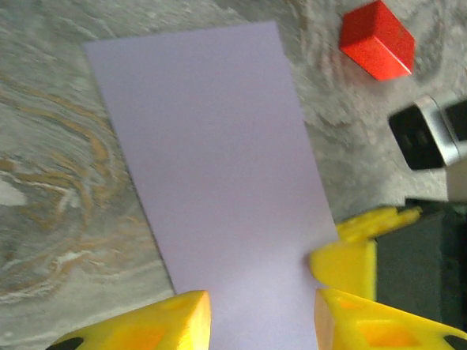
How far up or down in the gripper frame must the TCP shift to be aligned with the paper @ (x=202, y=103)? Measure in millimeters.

up 43 mm

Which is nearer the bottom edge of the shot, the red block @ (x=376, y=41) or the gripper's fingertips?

the gripper's fingertips

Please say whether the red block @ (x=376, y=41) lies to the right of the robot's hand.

yes

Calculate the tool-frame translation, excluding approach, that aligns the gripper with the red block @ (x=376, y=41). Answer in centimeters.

right 8.1 cm; up 7.3 cm

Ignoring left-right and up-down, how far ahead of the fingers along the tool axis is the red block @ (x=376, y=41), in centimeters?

~17.3 cm

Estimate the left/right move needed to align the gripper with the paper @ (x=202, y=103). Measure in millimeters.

left 31 mm

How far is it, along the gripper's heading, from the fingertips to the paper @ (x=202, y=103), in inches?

~3.8 in

